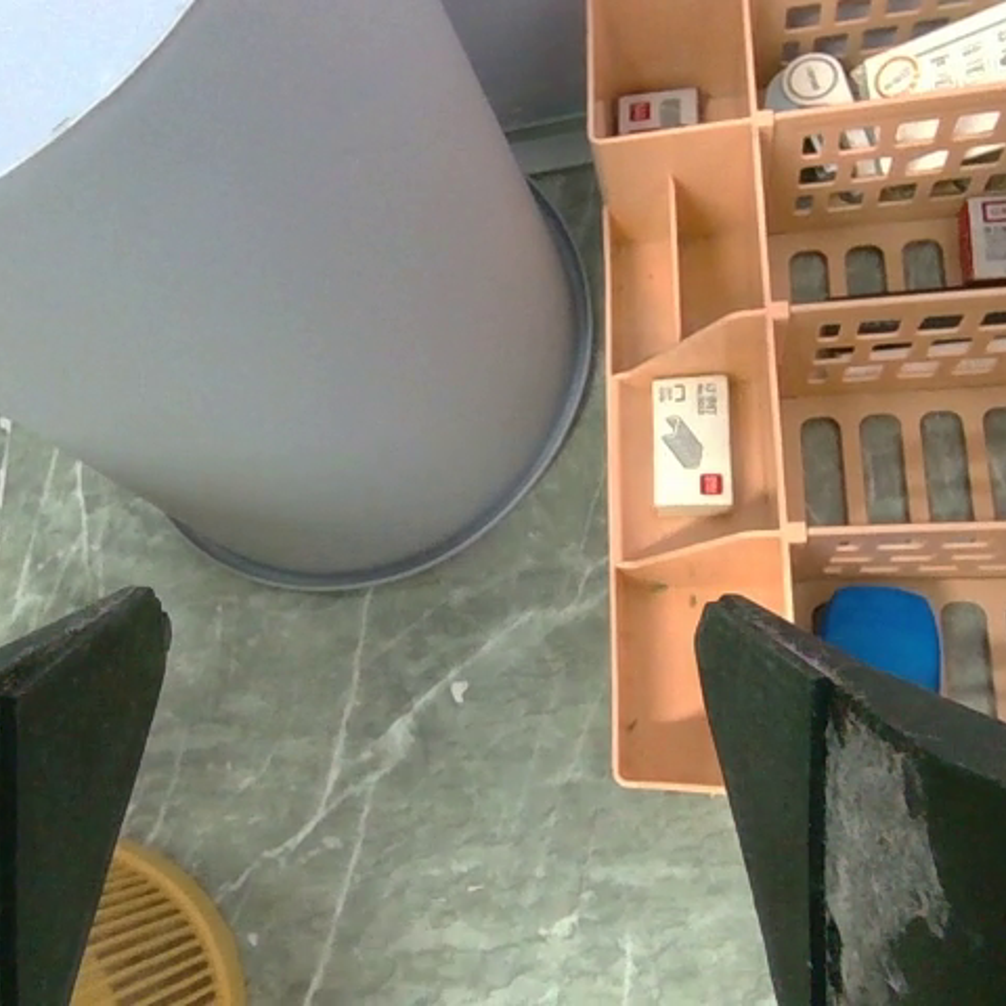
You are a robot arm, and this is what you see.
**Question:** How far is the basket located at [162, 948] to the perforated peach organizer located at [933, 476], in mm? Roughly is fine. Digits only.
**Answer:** 379

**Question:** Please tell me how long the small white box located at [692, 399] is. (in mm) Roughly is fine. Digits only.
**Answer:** 56

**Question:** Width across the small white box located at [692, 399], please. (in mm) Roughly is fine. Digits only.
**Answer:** 28

